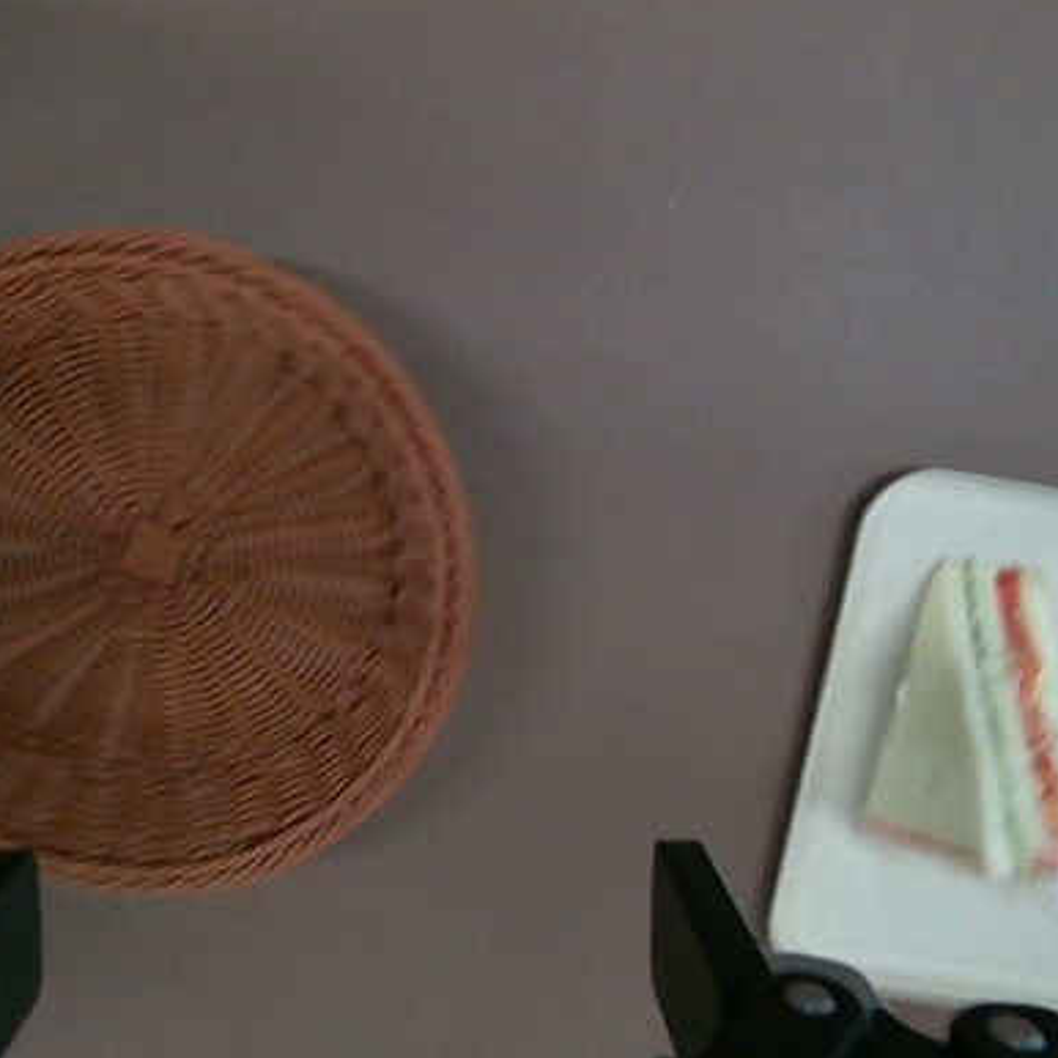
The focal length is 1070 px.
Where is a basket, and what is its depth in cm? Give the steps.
Pixel: (138, 557)
Opposite edges: (135, 231), (135, 889)
Span in pixels = 889 − 231 = 658 px
Actual span ≈ 29.1 cm
Distance = focal length × actual span / span in pixels = 1070 × 29.1 / 658 = 47.3 cm
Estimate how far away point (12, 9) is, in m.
0.474
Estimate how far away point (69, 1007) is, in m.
0.537
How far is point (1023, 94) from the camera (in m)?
0.487
